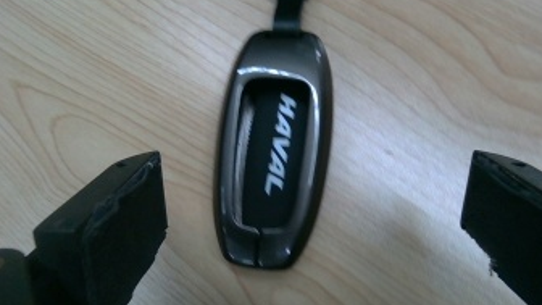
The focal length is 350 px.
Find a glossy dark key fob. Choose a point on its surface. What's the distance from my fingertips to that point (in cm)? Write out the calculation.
Where the fingertips would meet: at (311, 167), depth ≈ 11.2 cm
Glossy dark key fob: at (273, 154), depth ≈ 12.9 cm
Forward = object depth - fingertip depth = 12.9 - 11.2 = 1.7 cm
Right of the fingertips ≈ -1.2 cm
Down from the fingertips ≈ -0.4 cm
Straight-line distance = sqrt(forward^2 + right^2 + down^2) = sqrt(1.7^2 + (-1.2)^2 + (-0.4)^2) = 2.1 cm
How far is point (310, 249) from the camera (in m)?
0.13
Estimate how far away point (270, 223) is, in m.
0.12
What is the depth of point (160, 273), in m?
0.13
